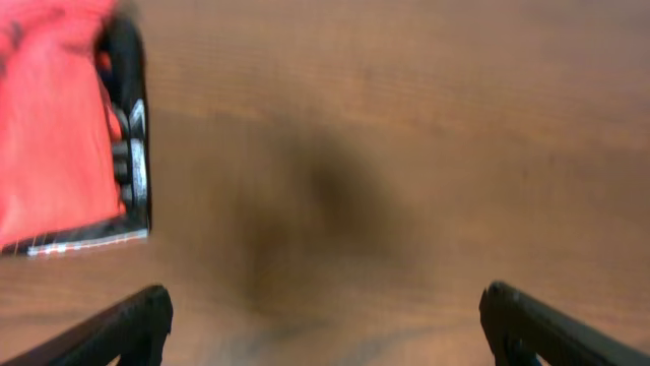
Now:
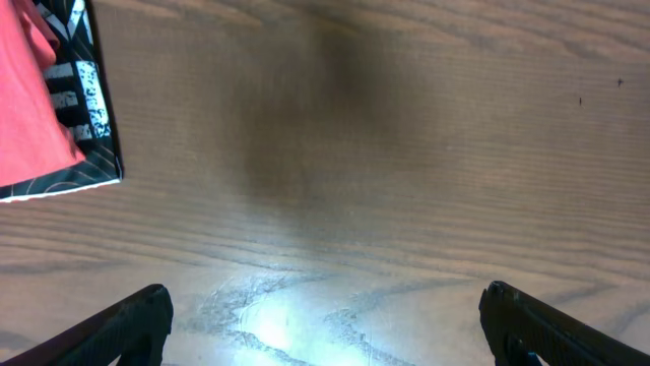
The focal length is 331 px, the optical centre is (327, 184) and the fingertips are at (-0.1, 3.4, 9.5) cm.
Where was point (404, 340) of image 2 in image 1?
out of view
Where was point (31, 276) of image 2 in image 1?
[49, 324]
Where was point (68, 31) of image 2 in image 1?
[129, 122]
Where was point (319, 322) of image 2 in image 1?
out of view
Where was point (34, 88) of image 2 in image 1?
[103, 150]
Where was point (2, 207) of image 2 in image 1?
[40, 259]
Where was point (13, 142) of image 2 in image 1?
[77, 192]
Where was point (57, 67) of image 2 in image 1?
[118, 147]
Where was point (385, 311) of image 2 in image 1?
[384, 357]
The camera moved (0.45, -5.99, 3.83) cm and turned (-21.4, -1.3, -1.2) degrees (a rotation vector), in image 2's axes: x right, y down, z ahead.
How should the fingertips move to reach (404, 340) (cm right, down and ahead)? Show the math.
Same point in image 1: out of view, so can't triangulate
Depth ≈ 24.3 cm
Right of the camera = (x - centre x) × depth / focal length = (404 - 327) × 24.3 / 331 = 5.7 cm
Down from the camera = (y - centre y) × depth / focal length = (340 - 184) × 24.3 / 331 = 11.5 cm
Offset = (right, down, depth) - fingertips = (5.7, 11.5, 24.3) - (-0.1, 3.4, 9.5) = (5.8, 8.1, 14.8) cm
Would the fingertips close on that exact spot? no
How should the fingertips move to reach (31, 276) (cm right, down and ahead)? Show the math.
Same point in image 1: (49, 324)
Lens distortion: small
Without the rotation = (49, 324) rotated by (21.4, 1.3, 1.2) degrees = (80, 187)
Shift in y = 187 - 276 = -89 px
Pixels from centre = 187 - 184 = 3 px
Depth = (focal length × move down - pixels from centre × move ahead) / shift = (331 × (-5.99) - 3 × 3.83) / (-89) = (-1982.69 - 11.49) / (-89) = -1994.18 / (-89) = 22.4 cm
Right of the camera ≈ -20.3 cm
Down from the camera ≈ 6.3 cm
Offset = (right, down, depth) - fingertips = (-20.3, 6.3, 22.4) - (-0.1, 3.4, 9.5) = (-20.2, 2.9, 12.9) cm
Would the fingertips close on that exact spot? no
